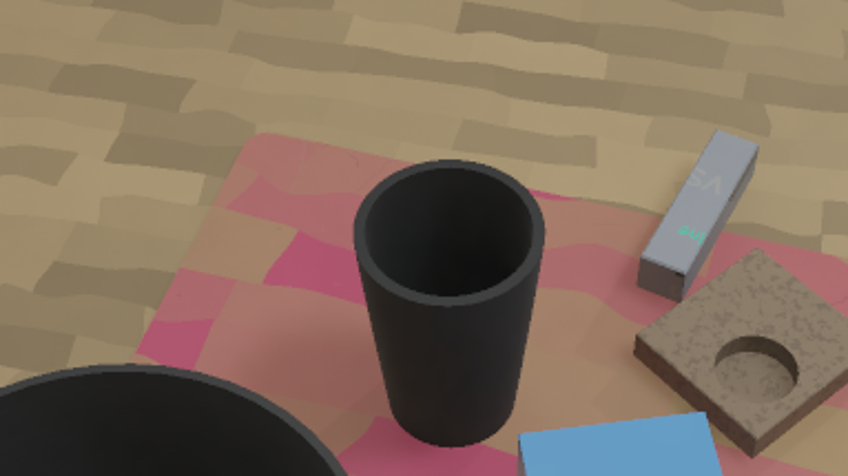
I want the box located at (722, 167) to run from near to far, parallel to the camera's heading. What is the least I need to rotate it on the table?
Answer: 30°
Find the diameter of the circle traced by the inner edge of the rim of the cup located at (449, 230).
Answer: 5.2 cm
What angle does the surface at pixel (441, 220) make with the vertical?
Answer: 5°
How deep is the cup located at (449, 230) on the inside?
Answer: 8.5 cm
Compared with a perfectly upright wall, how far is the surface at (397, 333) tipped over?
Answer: 5°
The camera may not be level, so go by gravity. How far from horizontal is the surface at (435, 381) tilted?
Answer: 85°
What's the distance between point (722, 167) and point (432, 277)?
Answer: 12.8 cm
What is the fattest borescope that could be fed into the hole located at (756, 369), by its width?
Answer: 2.9 cm
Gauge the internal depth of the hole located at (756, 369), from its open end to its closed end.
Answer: 1.0 cm
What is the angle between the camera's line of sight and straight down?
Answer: 40°
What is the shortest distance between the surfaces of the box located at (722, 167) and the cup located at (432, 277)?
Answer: 5.8 cm
